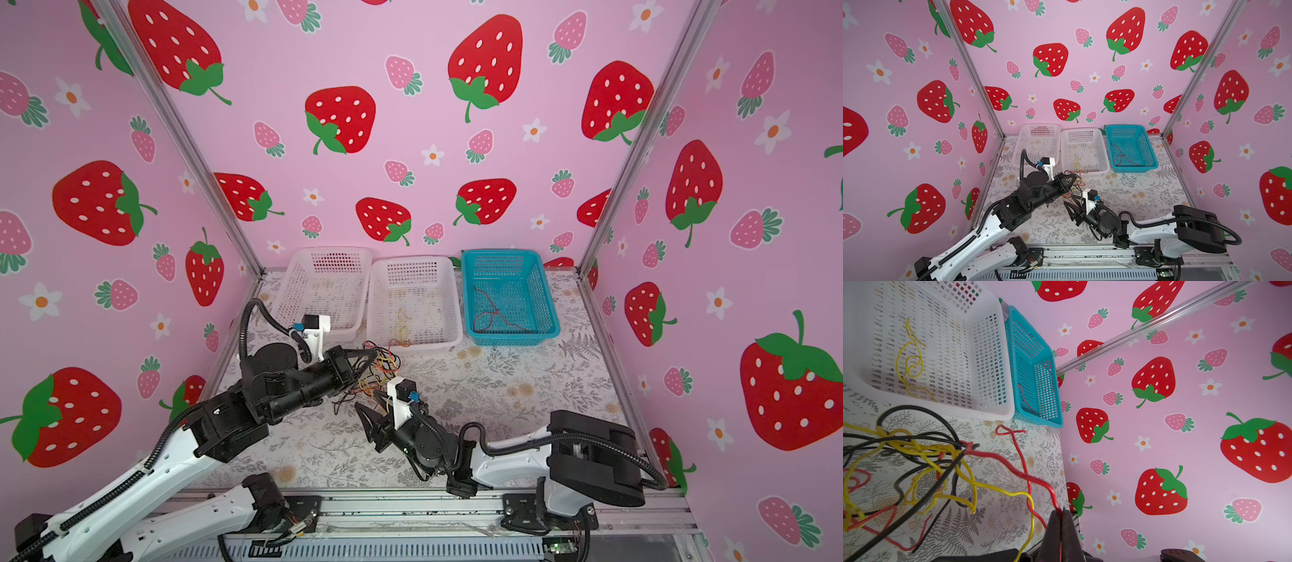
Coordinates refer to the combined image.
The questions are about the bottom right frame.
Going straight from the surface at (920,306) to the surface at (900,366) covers 15.8 centimeters.
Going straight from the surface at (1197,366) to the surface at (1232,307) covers 22.4 centimeters.
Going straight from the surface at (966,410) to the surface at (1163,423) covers 69.0 centimeters.
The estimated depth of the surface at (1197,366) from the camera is 61.3 centimeters.
